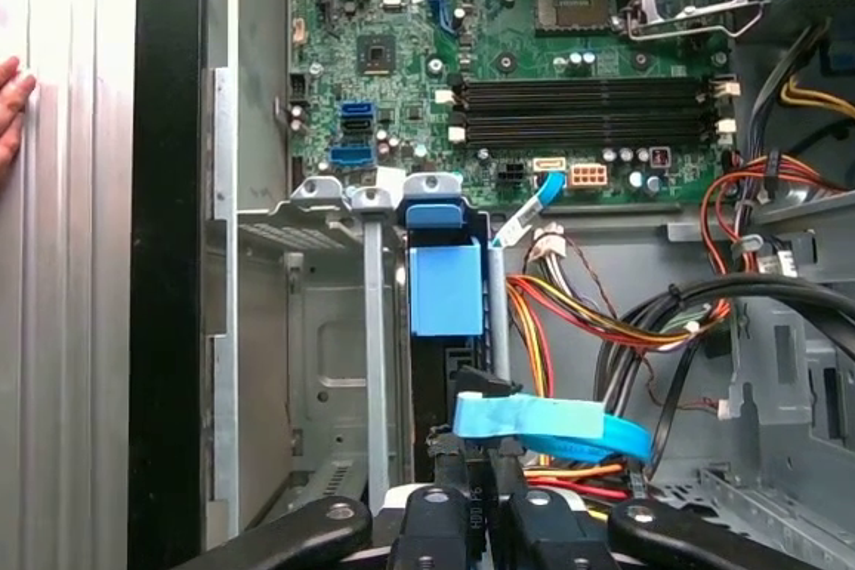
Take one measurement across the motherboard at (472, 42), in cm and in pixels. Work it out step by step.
Physical span ≈ 24.4 cm
Opposite edges: (292, 42), (727, 42)
Span in pixels = 727 - 292 = 435 px
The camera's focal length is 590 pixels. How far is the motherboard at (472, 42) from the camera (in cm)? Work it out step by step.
Distance from the camera = focal length × physical span / span in pixels = 590 × 24.4 / 435 = 33.1 cm
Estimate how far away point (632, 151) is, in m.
0.31
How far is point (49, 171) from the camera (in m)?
0.34
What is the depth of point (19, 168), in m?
0.34
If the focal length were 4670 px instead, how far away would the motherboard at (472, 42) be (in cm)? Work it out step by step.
Distance from the camera = focal length × physical span / span in pixels = 4670 × 24.4 / 435 = 261.9 cm
